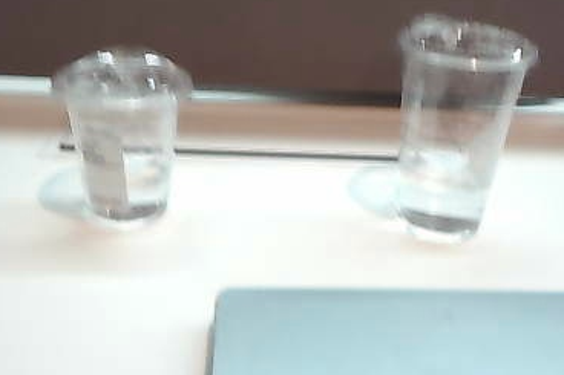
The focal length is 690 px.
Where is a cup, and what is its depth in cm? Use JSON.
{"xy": [466, 68], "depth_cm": 45.3}
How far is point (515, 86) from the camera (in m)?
0.471
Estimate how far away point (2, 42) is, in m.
0.708
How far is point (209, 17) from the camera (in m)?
0.703
